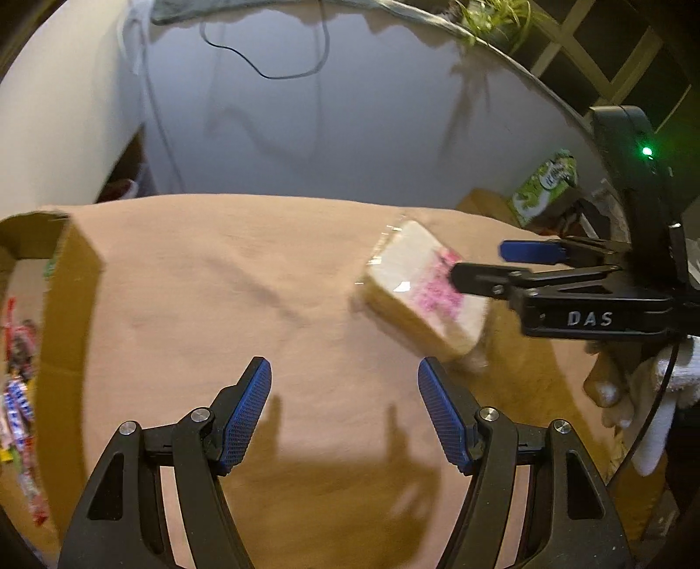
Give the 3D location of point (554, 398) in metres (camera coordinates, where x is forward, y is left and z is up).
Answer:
(0.214, -0.234, -0.120)

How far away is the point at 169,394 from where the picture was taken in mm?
140

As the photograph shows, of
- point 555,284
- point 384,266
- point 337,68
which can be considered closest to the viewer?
point 555,284

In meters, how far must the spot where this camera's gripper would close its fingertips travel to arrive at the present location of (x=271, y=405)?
0.067

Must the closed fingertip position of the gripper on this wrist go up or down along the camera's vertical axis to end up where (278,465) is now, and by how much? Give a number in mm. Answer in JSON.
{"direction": "down", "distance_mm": 77}

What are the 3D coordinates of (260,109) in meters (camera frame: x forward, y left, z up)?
(0.466, 0.184, 0.398)

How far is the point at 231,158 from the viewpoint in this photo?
0.574 m

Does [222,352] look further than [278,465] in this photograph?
Yes

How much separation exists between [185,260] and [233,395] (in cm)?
13.9

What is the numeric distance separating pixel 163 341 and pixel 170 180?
0.656m

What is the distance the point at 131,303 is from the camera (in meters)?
0.153

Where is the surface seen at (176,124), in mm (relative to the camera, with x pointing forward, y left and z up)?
(438, 391, 386)

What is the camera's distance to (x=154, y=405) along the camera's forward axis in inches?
5.23

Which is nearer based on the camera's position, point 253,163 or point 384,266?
point 384,266

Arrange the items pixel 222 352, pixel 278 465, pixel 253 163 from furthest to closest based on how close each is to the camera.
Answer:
1. pixel 253 163
2. pixel 222 352
3. pixel 278 465

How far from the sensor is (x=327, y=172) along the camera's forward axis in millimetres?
671

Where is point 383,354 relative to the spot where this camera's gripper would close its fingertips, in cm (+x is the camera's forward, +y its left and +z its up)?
(6.1, -2.8, -1.2)

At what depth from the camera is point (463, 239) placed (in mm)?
261

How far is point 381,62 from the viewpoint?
1.280 ft

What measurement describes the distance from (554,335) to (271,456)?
0.563ft

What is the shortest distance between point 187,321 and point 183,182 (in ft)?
2.108

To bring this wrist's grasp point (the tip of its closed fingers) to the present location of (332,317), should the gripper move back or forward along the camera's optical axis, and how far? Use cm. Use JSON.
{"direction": "forward", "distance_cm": 6.3}

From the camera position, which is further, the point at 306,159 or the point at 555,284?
the point at 306,159

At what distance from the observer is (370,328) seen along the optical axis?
0.647ft

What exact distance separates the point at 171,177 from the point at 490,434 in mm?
812

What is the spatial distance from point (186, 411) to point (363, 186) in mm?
725

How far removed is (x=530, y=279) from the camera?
10.6cm
